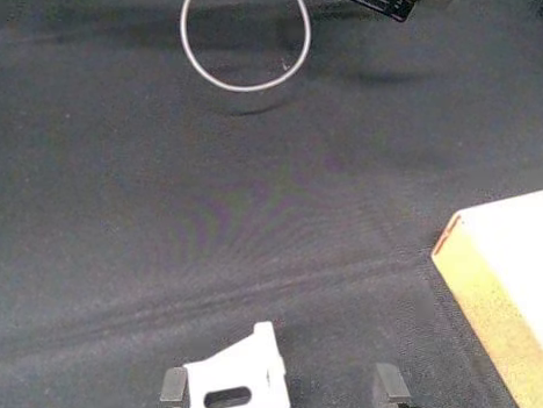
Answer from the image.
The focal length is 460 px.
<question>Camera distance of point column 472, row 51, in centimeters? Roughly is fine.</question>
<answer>39 centimeters</answer>
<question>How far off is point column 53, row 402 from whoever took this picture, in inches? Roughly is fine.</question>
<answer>8 inches</answer>
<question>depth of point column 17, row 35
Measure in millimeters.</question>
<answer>366 millimeters</answer>
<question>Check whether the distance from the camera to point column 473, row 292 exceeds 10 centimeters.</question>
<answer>yes</answer>
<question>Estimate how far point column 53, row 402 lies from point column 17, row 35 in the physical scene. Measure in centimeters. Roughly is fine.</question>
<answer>30 centimeters</answer>
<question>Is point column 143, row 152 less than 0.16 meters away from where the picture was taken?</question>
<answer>no</answer>
